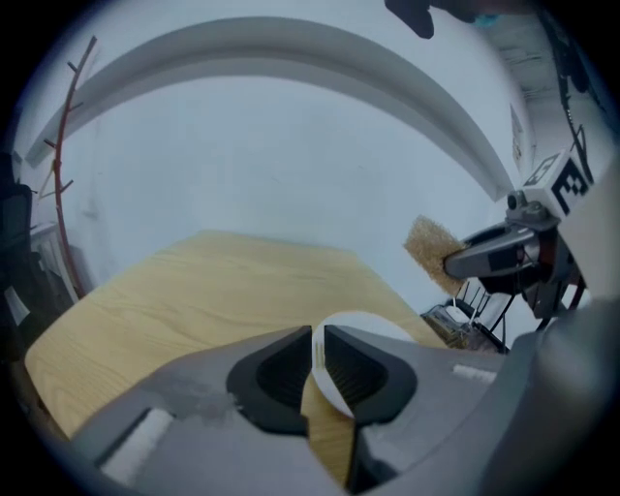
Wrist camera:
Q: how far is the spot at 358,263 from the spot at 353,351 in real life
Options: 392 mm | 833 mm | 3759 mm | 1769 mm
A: 392 mm
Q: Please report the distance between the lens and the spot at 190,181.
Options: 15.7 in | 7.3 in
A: 15.7 in
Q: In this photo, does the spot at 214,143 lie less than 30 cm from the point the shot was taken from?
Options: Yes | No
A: No
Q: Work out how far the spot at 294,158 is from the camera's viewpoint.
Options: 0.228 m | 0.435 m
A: 0.435 m
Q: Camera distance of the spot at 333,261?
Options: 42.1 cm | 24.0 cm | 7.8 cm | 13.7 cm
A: 42.1 cm
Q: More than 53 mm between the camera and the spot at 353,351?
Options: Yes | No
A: Yes
